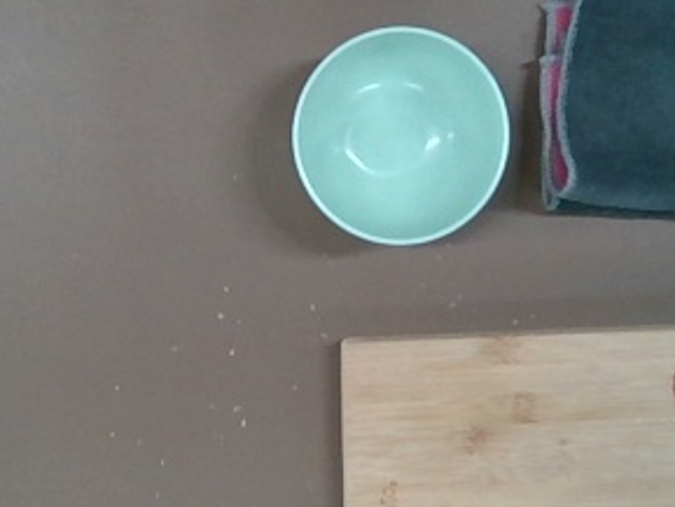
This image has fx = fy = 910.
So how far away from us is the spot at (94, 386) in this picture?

It's 55.4 cm away.

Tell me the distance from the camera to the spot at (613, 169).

Approximately 53.5 cm.

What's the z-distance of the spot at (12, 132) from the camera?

Depth: 53.1 cm.

